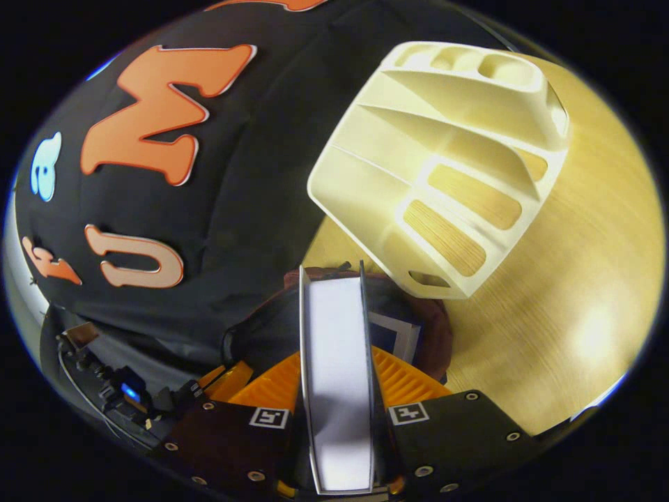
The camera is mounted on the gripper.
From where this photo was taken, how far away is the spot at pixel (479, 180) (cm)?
about 26.9 cm

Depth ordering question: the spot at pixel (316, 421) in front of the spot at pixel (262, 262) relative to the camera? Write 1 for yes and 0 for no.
1

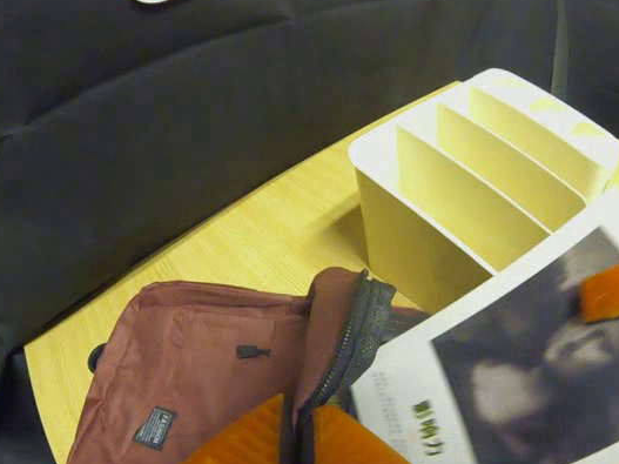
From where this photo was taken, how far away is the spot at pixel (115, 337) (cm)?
about 35.7 cm

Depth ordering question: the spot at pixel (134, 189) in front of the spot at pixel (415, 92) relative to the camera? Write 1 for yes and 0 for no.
1

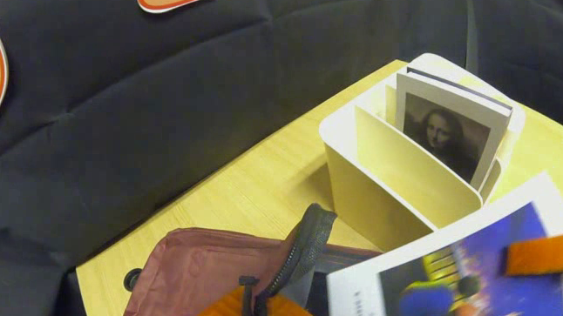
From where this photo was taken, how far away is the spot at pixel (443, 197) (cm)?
about 35.0 cm

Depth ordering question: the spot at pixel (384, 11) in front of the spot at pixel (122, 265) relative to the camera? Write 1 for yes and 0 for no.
0

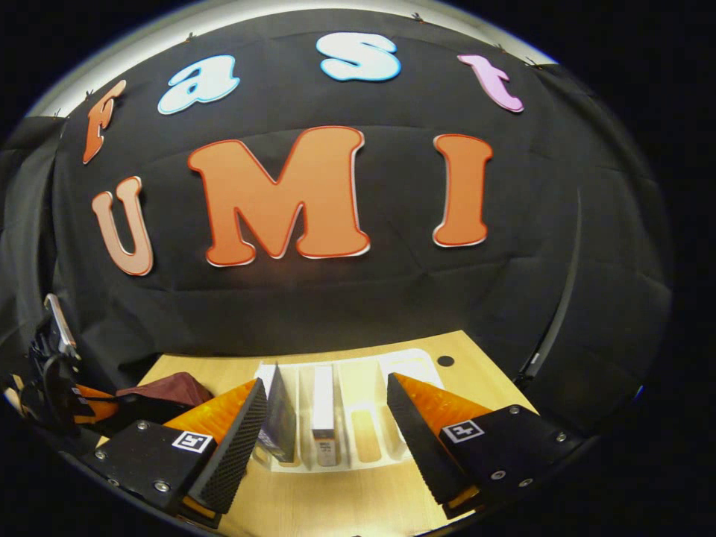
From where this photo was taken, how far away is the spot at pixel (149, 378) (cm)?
about 49.0 cm

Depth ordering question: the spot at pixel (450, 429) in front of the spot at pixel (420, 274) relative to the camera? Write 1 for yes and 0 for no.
1

